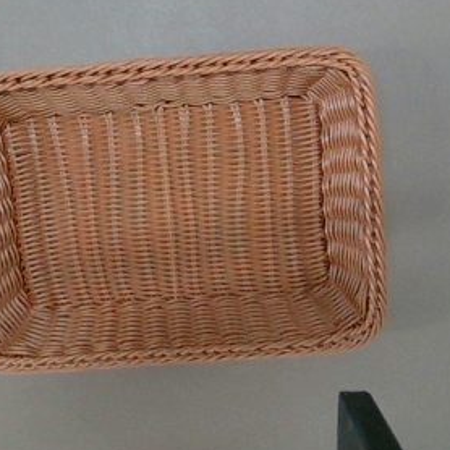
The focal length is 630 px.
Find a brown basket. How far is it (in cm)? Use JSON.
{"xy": [154, 211], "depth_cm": 55.1}
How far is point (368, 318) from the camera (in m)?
0.501
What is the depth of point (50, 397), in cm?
57.8
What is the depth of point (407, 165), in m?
0.548
